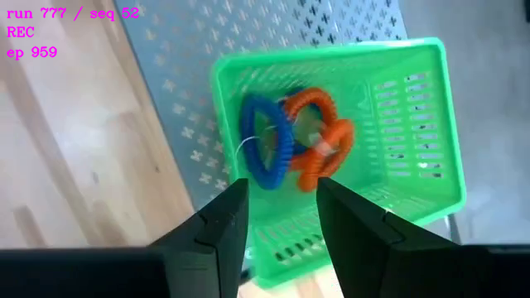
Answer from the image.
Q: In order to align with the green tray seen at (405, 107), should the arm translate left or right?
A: right
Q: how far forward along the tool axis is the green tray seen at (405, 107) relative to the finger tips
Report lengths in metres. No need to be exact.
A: 0.13 m
